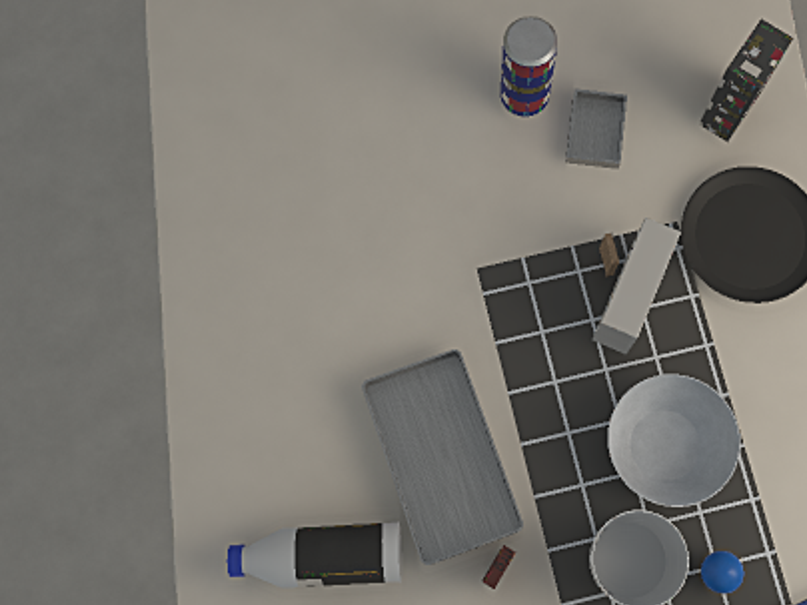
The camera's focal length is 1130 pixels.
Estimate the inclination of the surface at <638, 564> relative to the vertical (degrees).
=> 90 degrees
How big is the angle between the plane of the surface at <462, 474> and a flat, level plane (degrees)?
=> 0 degrees
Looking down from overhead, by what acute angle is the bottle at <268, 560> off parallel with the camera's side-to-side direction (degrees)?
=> 2 degrees
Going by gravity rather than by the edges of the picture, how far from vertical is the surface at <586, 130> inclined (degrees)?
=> 90 degrees
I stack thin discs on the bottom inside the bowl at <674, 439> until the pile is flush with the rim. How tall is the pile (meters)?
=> 0.051 m
